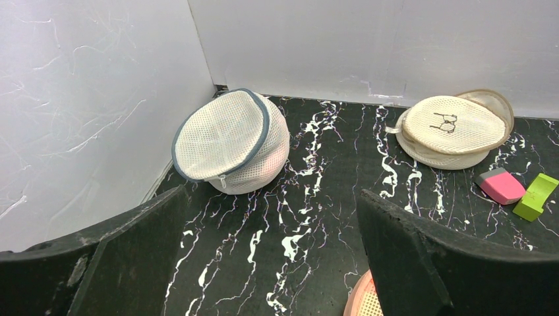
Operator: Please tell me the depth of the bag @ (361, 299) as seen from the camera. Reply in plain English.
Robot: I'd say 0.322 m.
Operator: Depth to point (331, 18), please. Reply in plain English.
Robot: Maybe 0.533 m.
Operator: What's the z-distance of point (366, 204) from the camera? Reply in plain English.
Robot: I'd say 0.133 m.
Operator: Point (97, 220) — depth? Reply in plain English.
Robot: Looks like 0.440 m.
